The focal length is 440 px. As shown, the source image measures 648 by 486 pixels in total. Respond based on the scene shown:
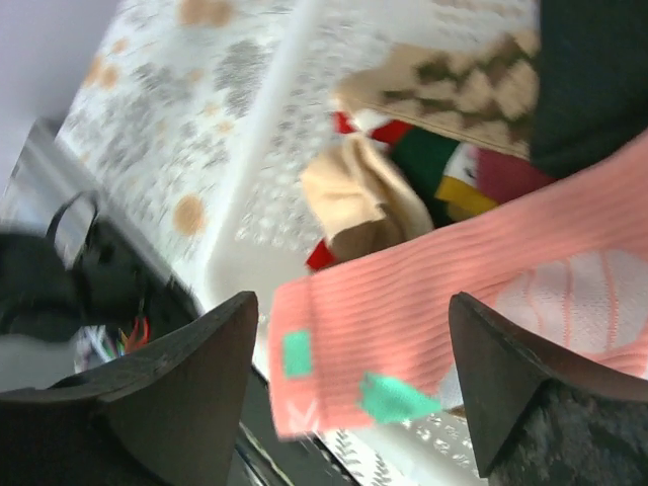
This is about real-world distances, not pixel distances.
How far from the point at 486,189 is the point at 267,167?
13.3cm

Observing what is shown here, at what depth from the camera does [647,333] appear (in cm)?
14.8

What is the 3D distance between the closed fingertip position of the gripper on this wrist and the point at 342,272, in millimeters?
79

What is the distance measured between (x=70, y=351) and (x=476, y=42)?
1.681 ft

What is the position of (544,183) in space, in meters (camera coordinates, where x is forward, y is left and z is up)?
(0.210, -0.109, 0.029)

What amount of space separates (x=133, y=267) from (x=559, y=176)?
15.97 inches

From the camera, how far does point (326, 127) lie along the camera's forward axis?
0.954 ft

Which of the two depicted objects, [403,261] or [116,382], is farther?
[403,261]

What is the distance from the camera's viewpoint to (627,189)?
0.154 meters

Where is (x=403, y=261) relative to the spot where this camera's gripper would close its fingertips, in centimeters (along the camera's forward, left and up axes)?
(5.6, -2.8, 1.1)

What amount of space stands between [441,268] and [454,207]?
65 millimetres

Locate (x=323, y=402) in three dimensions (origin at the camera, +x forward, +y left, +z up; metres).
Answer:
(0.210, 0.000, -0.077)

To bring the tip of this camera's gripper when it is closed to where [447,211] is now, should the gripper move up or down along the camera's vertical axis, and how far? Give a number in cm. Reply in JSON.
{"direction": "up", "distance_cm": 3.8}

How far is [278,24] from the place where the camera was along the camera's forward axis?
1.324 feet

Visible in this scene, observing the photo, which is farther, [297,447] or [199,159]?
[199,159]

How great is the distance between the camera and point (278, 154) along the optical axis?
27.9 cm

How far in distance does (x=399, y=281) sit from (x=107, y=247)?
1.253 feet

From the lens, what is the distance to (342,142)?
0.297 m

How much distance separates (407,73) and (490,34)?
2.19 inches

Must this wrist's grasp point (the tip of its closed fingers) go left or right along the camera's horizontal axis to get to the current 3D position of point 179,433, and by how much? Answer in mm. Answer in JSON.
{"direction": "left", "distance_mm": 38}

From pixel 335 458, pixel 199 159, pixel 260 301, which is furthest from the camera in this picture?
pixel 199 159

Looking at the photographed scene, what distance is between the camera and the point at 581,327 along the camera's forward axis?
0.157 m

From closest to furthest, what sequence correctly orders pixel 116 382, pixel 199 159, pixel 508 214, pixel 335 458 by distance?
pixel 116 382
pixel 508 214
pixel 335 458
pixel 199 159

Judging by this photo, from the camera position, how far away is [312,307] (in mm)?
230

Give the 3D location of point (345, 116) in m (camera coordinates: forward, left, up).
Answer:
(0.287, -0.015, 0.082)

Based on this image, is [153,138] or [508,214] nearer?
[508,214]

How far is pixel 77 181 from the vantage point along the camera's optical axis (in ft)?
1.749
